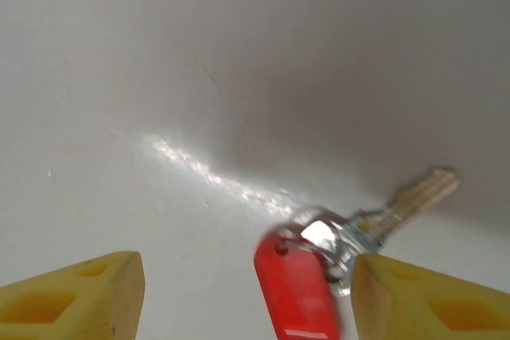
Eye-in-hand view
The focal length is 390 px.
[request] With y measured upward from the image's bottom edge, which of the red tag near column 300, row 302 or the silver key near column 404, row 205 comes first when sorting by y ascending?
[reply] the red tag
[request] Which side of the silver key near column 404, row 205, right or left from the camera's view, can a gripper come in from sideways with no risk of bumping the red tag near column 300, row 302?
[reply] right
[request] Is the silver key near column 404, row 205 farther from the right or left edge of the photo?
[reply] left
